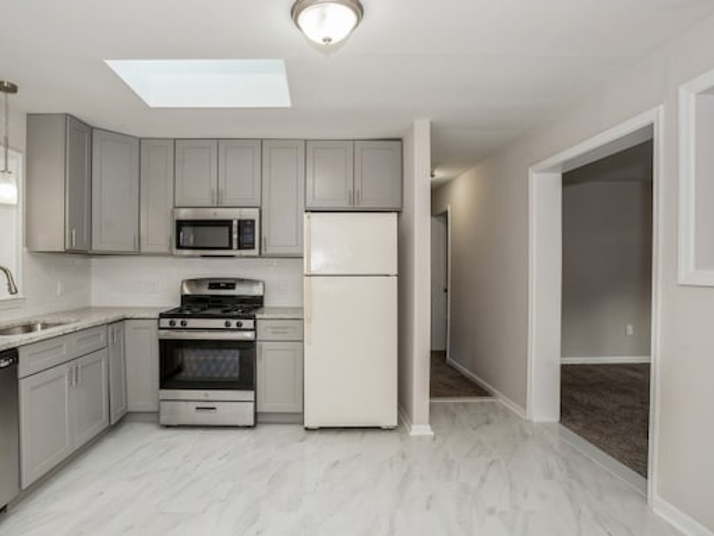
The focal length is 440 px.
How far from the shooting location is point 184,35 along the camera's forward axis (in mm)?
2075

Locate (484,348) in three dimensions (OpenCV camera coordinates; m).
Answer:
(1.30, 0.83, 4.62)

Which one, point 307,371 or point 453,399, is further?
point 453,399

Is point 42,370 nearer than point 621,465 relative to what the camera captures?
Yes

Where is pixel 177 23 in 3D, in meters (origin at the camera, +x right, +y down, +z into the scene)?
(-0.83, -1.13, 1.96)

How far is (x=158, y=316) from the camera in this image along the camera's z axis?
332cm

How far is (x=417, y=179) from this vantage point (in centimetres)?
336

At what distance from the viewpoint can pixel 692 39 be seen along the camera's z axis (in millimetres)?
2163

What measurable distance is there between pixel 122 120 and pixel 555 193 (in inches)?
135

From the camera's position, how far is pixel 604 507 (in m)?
2.38

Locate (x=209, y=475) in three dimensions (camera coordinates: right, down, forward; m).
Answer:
(-0.90, 1.27, 2.58)

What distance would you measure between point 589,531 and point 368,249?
2.09 m

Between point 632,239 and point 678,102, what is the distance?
14.1ft

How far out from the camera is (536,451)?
121 inches

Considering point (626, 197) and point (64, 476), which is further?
point (626, 197)

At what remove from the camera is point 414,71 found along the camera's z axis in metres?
2.50

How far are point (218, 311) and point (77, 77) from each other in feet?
6.02

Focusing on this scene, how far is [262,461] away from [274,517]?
25.5 inches

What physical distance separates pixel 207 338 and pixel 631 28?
313 cm

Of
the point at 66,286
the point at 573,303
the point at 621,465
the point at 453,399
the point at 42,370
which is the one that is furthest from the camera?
the point at 573,303

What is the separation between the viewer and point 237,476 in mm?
2570

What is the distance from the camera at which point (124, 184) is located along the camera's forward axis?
3.53 metres

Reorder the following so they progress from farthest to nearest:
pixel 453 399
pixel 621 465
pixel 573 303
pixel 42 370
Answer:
pixel 573 303
pixel 453 399
pixel 621 465
pixel 42 370
